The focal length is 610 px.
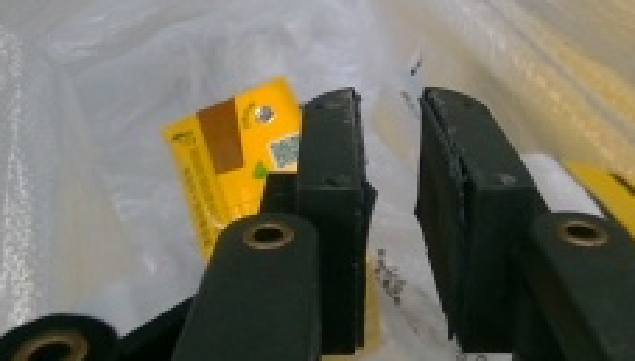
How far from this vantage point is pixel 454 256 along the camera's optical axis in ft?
0.270

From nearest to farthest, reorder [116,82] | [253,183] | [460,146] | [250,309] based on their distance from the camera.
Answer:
[250,309] → [460,146] → [253,183] → [116,82]

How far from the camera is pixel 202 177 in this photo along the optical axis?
17.0 cm

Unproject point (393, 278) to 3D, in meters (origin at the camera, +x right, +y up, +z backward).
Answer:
(0.032, -0.040, -0.255)

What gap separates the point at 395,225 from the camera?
26.3 centimetres

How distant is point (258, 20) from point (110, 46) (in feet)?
0.275

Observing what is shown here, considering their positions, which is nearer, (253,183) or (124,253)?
(253,183)

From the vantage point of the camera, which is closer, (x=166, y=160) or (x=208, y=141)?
(x=208, y=141)

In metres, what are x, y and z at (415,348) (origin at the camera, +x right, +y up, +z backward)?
(0.039, -0.066, -0.246)

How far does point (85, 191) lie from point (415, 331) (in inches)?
6.61

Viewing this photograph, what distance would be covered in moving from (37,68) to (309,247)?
31.5 centimetres

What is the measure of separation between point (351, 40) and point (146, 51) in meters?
0.113

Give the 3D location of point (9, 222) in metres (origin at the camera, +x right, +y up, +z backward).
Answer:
(-0.144, -0.019, -0.296)

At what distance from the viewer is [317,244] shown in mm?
73

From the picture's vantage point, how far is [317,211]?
81mm

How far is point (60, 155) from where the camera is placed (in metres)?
0.311

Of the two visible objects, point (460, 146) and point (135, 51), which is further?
point (135, 51)

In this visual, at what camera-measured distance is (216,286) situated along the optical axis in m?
0.066

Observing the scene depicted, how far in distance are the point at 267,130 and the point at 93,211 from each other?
15.2 cm

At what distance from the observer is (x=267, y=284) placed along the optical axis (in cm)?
6.7

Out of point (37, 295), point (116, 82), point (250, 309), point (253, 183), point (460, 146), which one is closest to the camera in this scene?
point (250, 309)

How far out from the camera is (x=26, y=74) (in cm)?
33.8

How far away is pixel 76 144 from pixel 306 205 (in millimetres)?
261
